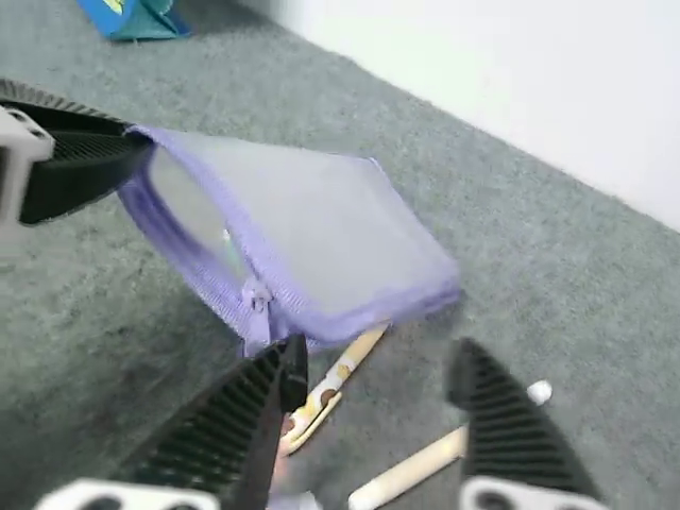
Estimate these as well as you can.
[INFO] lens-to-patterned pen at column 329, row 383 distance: 27.3 centimetres.
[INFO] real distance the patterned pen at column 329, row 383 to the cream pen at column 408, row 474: 6.3 centimetres.
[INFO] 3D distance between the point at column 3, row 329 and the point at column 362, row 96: 38.6 centimetres.
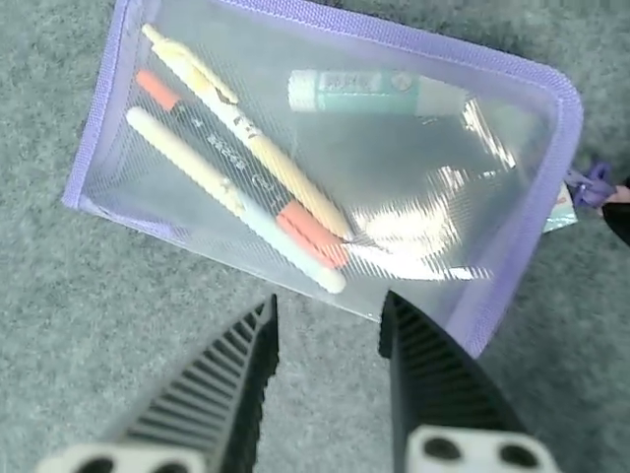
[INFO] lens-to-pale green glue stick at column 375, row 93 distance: 22.1 centimetres.
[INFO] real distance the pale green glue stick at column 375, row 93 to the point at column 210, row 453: 18.8 centimetres.
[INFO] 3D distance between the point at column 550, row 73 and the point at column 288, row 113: 12.1 centimetres.
